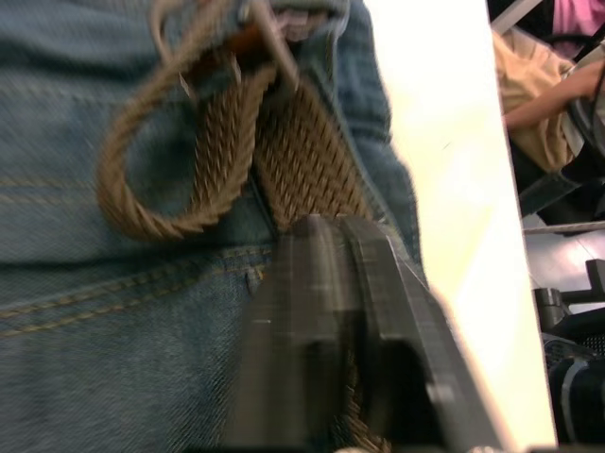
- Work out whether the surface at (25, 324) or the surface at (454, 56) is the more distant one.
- the surface at (454, 56)
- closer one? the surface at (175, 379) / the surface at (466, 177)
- the surface at (175, 379)
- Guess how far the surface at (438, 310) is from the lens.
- approximately 62mm
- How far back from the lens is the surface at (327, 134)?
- approximately 114mm
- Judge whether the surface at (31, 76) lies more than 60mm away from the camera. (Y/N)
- Y
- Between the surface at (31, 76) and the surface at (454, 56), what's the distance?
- approximately 275mm
